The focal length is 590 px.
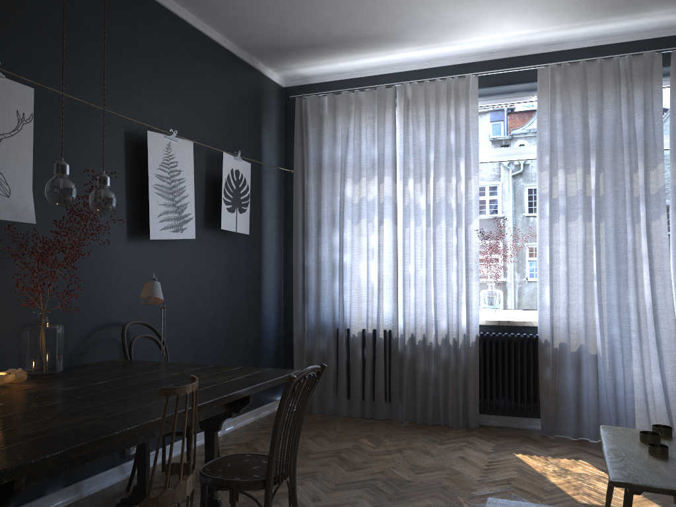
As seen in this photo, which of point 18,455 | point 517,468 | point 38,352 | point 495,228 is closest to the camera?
point 18,455

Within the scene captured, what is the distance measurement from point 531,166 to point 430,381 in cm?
195

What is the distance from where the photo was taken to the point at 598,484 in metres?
3.30

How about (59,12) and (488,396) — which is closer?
(59,12)

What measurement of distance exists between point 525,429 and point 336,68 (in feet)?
11.1

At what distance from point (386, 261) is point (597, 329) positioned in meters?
1.69

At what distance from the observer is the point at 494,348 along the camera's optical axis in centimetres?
454

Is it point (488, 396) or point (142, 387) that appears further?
point (488, 396)

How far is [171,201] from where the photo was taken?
374cm

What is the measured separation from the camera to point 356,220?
494 centimetres

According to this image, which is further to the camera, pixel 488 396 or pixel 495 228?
pixel 495 228

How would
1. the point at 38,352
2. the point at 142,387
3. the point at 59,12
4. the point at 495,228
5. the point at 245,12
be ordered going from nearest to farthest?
the point at 142,387 < the point at 38,352 < the point at 59,12 < the point at 245,12 < the point at 495,228

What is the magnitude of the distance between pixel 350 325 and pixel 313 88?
2.18 m

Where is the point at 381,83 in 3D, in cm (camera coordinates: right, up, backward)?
(38, 156, -509)

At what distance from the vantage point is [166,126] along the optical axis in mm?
3845

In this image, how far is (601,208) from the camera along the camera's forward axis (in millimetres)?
4225

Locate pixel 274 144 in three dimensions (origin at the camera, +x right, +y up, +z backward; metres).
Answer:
(-0.57, 1.06, -5.27)

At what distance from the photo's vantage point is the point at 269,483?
7.21 ft

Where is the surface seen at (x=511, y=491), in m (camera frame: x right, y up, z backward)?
(0.95, -1.25, -3.20)

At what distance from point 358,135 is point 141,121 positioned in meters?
1.94

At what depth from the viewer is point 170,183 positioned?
3728 millimetres

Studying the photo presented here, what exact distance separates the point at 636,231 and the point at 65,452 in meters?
3.90

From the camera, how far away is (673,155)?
4115 mm
